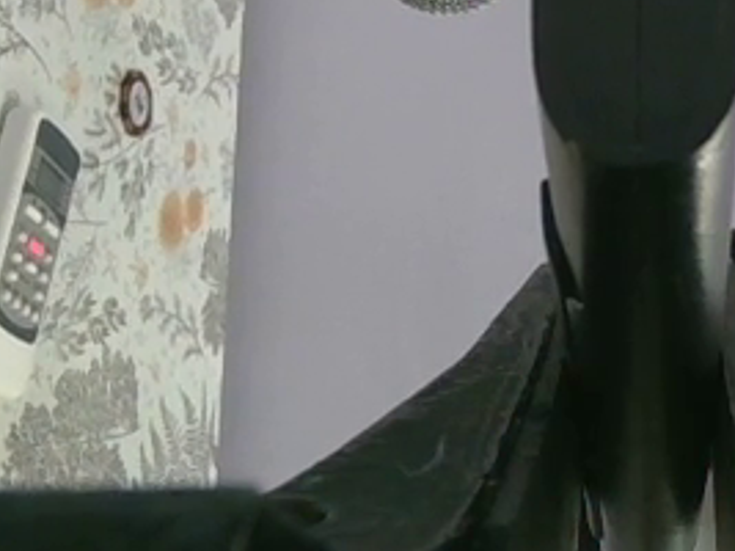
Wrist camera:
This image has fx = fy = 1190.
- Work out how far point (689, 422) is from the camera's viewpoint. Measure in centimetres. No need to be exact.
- About 11 centimetres from the camera.
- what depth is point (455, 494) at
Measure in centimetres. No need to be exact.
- The camera is 8 centimetres from point (455, 494).
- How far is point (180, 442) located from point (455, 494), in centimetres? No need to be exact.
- About 79 centimetres, straight-line.
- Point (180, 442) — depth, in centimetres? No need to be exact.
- Approximately 85 centimetres.
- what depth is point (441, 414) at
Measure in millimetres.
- Somewhere near 94 millimetres.
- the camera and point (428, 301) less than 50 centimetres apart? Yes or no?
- No
